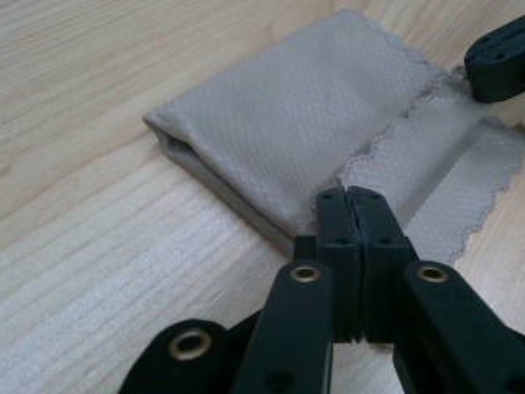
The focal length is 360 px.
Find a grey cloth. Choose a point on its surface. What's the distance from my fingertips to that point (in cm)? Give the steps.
Where the fingertips would meet: at (342, 221), depth ≈ 11.4 cm
Grey cloth: at (333, 110), depth ≈ 15.5 cm
Forward = object depth − fingertip depth = 15.5 − 11.4 = 4.1 cm
Right of the fingertips ≈ 0.0 cm
Down from the fingertips ≈ -4.5 cm
Total distance = √(forward² + right² + down²) = √(4.1² + 0.0² + (-4.5)²) = 6.1 cm
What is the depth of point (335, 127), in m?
0.148
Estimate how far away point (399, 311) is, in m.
0.074
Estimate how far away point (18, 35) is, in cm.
15.8
